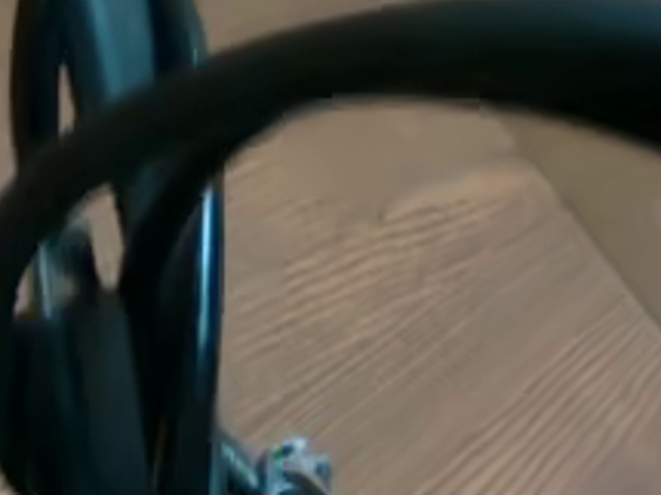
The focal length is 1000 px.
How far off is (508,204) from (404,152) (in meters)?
0.12

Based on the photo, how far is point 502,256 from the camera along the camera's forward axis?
35.07 inches

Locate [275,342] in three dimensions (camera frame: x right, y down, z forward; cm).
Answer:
(-3.7, 6.1, 66.1)

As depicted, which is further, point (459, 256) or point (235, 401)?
point (459, 256)

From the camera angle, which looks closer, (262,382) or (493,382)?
(262,382)

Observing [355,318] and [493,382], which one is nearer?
[355,318]

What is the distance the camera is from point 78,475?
0.283 feet

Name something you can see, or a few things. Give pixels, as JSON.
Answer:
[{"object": "cables", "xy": [133, 253]}]

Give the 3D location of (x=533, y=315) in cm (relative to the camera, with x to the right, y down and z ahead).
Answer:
(15.6, 5.2, 87.1)

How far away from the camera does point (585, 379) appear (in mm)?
873

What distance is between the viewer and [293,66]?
0.213ft

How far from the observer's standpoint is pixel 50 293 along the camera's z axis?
0.09 m

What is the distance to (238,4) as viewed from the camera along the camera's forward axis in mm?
826

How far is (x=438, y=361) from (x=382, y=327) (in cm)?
5.0

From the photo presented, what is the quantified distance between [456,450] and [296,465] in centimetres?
14.8

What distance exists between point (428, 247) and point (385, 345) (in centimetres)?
12.2

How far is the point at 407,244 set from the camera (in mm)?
810

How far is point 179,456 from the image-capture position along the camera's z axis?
88 mm
